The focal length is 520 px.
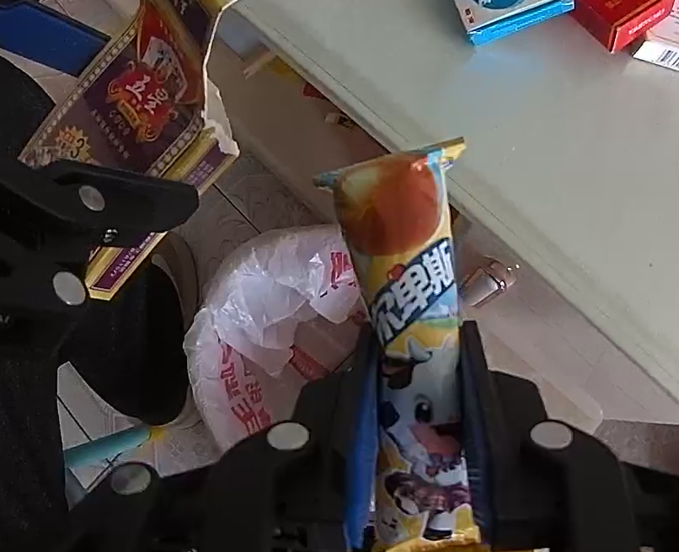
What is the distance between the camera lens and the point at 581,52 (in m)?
0.256

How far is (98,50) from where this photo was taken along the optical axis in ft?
0.507

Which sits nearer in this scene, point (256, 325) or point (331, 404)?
point (331, 404)

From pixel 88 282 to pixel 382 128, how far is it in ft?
0.547

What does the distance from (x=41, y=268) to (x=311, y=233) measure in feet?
1.250

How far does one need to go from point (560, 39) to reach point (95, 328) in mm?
424

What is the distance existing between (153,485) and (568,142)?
250mm

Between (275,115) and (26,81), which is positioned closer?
(26,81)

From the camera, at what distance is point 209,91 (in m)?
0.138

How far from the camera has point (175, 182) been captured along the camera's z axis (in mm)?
138

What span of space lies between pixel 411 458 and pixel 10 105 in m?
0.386

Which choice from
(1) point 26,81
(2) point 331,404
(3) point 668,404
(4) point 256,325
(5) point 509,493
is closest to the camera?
(5) point 509,493

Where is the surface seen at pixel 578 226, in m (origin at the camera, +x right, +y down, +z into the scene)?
(0.118, -0.023, 0.237)

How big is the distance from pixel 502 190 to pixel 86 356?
16.01 inches

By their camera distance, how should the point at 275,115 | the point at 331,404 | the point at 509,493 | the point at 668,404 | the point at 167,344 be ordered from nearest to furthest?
the point at 509,493 → the point at 331,404 → the point at 668,404 → the point at 167,344 → the point at 275,115

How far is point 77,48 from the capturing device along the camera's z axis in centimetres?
14.9

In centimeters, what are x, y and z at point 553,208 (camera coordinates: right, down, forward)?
(10.5, -3.2, 24.0)

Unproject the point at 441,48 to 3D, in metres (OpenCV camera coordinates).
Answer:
(0.054, -0.124, 0.260)

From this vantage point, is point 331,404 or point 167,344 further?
point 167,344

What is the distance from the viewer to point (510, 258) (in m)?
0.254

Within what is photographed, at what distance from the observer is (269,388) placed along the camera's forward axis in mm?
574

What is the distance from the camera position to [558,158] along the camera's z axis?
0.244 metres

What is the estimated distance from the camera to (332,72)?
10.25 inches
